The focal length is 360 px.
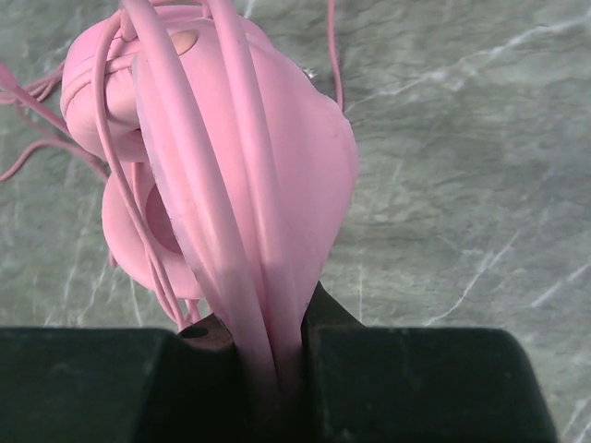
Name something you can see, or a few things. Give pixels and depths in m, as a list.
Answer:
- pink headphones (231, 138): 0.078 m

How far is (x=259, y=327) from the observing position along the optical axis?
2.71 inches

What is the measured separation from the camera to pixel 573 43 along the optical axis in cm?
21.4

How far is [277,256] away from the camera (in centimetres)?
7.3

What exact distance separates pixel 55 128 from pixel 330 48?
0.789 feet

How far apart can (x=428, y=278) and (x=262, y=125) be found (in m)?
0.23

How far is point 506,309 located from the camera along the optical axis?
26.3 centimetres

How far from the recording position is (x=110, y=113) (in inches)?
5.07

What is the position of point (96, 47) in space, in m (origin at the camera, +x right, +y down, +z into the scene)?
(-0.072, -0.060, 0.125)

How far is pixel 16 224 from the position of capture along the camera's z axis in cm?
34.3

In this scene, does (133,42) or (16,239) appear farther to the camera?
(16,239)

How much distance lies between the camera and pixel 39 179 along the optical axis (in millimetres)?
324

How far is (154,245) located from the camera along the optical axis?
0.654 feet

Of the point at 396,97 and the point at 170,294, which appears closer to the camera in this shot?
the point at 170,294

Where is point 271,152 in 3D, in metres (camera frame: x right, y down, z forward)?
(-0.007, -0.014, 0.078)

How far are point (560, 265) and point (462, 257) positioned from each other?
0.06 m

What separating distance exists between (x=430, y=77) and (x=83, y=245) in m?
0.32

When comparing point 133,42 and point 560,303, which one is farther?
point 560,303
